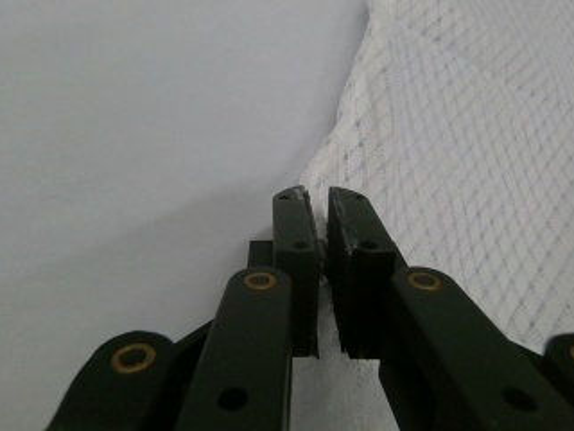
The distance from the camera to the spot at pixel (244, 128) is 0.128 meters.
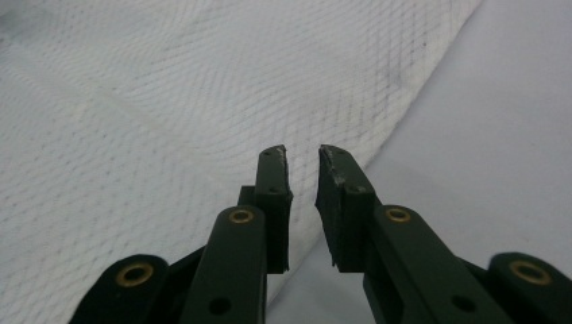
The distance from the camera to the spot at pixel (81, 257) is 0.139 meters.
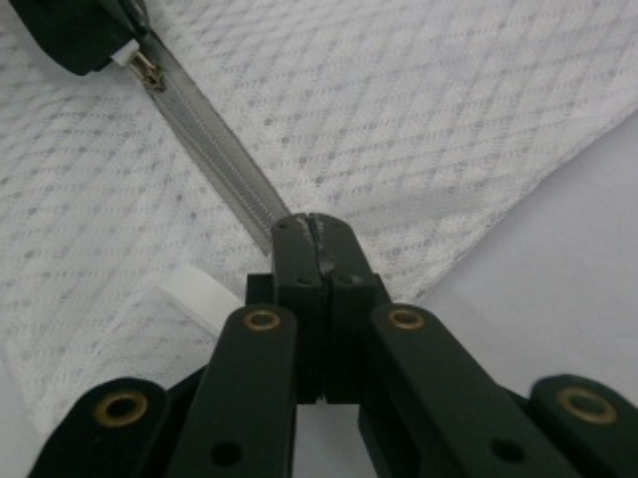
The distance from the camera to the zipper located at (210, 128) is 0.124 meters.
